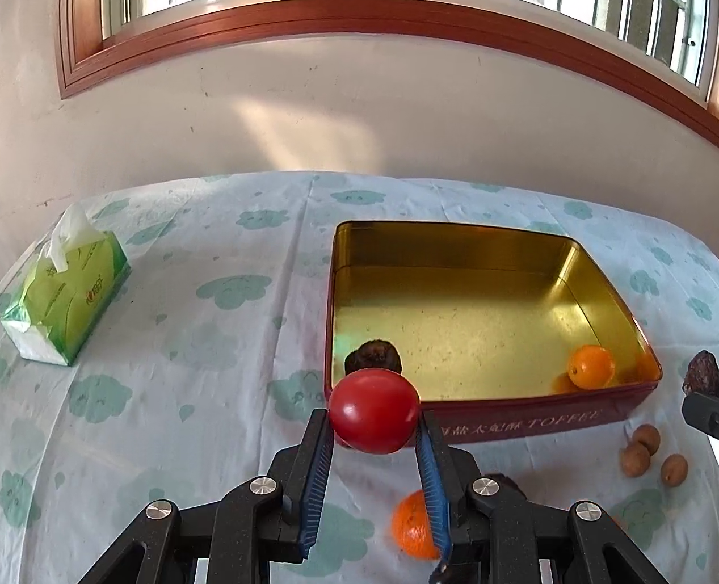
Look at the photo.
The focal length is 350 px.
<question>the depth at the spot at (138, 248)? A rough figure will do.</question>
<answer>Its depth is about 14 in.</answer>
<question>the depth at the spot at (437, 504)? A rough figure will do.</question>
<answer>Its depth is about 3 in.</answer>
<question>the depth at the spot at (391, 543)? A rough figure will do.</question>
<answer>Its depth is about 6 in.</answer>
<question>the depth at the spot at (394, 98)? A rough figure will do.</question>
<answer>Its depth is about 20 in.</answer>
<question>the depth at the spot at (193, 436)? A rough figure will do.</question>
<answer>Its depth is about 8 in.</answer>
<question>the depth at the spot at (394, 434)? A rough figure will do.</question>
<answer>Its depth is about 4 in.</answer>
